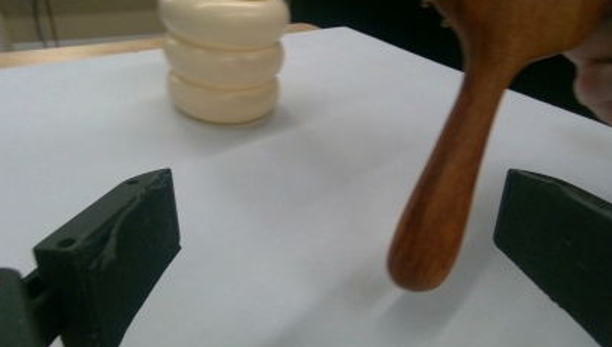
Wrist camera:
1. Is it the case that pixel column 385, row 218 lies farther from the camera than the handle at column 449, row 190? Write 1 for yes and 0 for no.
1
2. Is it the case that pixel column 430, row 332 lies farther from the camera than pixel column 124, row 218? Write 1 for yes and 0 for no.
1
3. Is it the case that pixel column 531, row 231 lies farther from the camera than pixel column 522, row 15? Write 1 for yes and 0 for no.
0
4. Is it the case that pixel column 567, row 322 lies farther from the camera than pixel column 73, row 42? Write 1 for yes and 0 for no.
0
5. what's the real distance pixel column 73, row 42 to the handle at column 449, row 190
1.59 m.
